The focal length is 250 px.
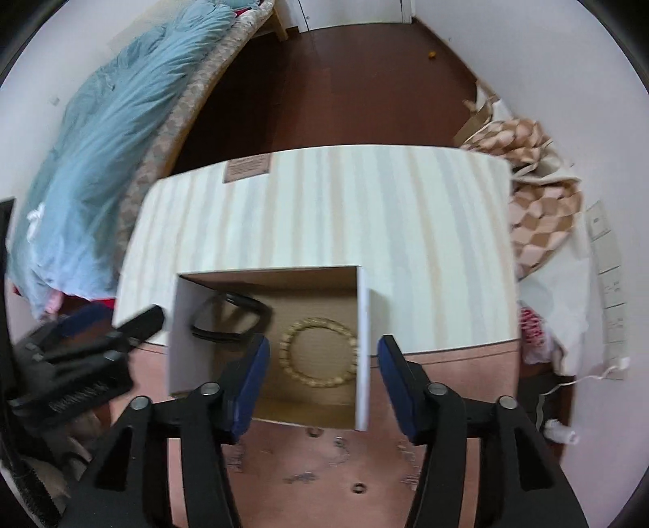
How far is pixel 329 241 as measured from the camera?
0.868 ft

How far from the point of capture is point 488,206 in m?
0.237

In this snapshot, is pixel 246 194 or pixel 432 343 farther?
pixel 246 194

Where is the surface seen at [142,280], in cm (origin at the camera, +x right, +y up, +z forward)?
(-27.9, -0.6, 31.4)

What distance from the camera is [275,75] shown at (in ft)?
3.655

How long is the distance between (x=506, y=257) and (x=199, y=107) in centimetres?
82.9

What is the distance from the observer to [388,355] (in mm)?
102

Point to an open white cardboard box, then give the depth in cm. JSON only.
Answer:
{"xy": [363, 345], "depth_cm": 16.2}

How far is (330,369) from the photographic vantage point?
0.746 ft

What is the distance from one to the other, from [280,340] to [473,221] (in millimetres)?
244

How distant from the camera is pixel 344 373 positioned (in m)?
0.221

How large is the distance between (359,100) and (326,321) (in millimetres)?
1081

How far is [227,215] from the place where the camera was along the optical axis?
0.999 ft

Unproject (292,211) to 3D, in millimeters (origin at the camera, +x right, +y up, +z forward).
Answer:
(-36, 75, 284)

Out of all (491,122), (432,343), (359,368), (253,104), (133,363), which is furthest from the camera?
(253,104)

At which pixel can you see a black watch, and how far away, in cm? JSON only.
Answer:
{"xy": [231, 315], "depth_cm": 26.3}

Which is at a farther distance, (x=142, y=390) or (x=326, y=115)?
(x=326, y=115)

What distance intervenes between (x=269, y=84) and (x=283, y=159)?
4.045 feet

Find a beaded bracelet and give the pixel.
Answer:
[319,351]

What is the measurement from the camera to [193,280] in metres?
0.227
